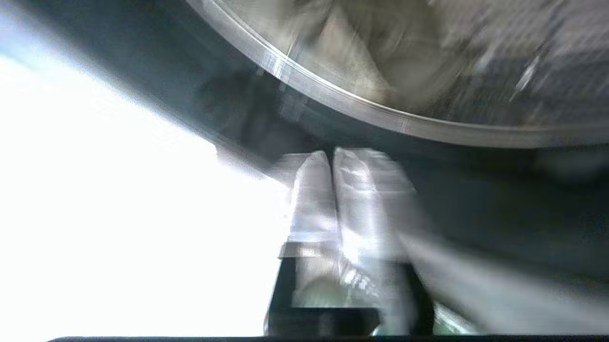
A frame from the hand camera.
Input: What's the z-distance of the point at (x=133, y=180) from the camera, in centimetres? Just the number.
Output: 57.4
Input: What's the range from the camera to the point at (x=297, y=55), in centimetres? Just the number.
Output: 29.5
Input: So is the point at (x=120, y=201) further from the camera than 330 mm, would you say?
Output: Yes
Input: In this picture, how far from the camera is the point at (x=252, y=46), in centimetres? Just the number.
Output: 28.3
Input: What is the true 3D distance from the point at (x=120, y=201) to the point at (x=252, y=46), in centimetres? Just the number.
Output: 44.5
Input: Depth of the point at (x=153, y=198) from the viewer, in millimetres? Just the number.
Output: 583
